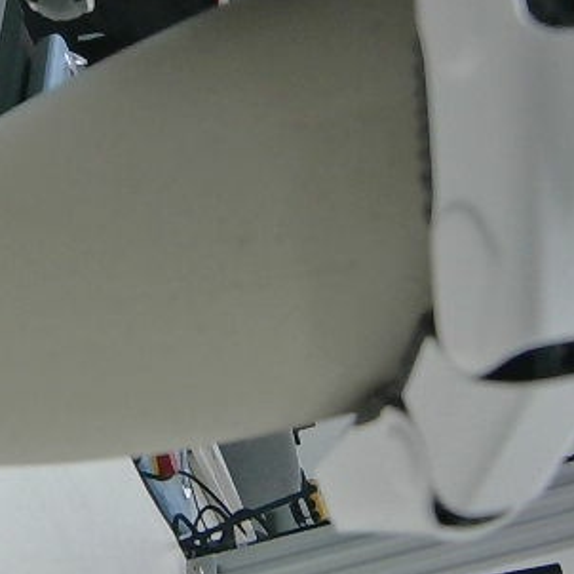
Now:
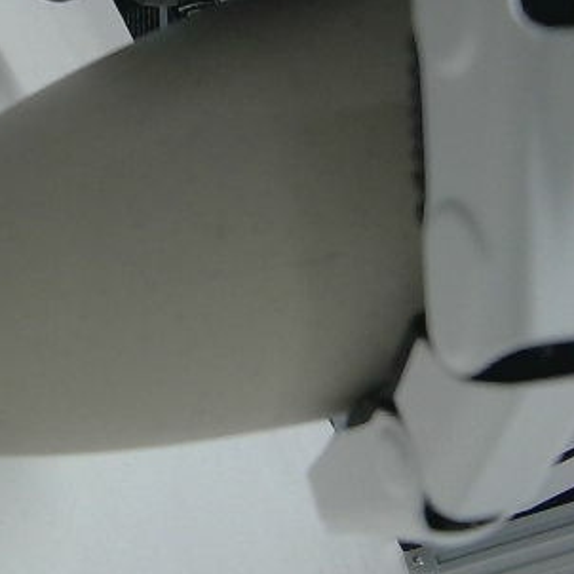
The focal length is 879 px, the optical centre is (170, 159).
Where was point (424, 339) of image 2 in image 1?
on the gripper
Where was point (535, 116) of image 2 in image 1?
moved
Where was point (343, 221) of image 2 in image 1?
moved
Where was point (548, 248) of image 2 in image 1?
moved
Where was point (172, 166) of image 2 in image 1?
moved
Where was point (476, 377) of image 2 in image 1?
on the gripper
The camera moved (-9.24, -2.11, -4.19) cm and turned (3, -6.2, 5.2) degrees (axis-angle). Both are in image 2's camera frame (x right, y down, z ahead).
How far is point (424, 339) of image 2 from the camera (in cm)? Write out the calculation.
In image 1: it moves with the camera, so can't triangulate
Estimated depth ≈ 9.2 cm
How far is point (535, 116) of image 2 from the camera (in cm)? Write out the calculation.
In image 1: it moved, so can't triangulate
Estimated depth ≈ 7.4 cm
